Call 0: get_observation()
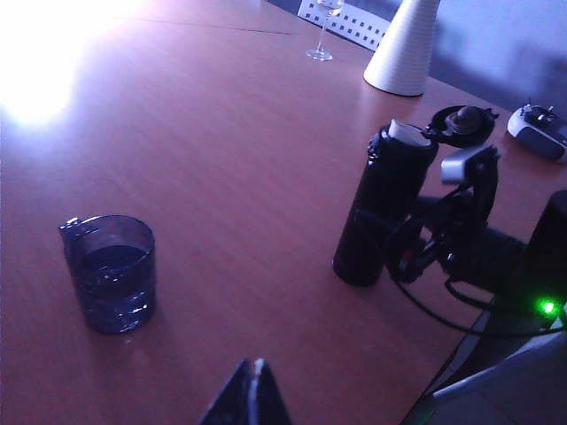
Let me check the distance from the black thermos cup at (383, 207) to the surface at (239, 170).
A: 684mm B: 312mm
B
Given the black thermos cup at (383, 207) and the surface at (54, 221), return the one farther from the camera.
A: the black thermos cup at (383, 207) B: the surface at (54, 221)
B
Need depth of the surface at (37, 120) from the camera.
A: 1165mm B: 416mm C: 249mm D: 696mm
D
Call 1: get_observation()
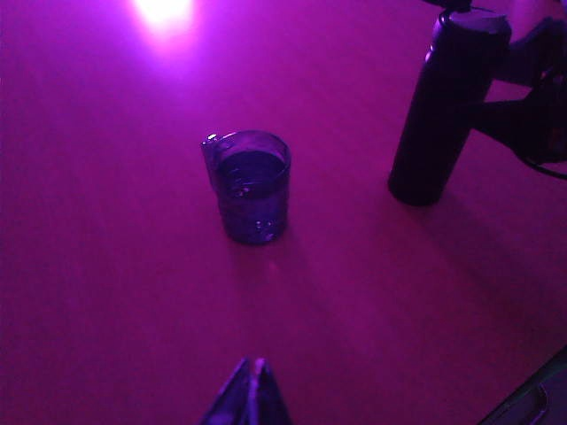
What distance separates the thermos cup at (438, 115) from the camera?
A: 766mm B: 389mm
B
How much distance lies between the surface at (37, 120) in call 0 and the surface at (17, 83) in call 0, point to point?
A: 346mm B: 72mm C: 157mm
C
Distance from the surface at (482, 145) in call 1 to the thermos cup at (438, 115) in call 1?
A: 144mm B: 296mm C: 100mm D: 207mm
D
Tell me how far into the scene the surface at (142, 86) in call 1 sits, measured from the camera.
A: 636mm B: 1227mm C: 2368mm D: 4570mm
A
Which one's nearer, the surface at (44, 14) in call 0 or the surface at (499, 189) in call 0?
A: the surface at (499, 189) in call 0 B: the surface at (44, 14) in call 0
A
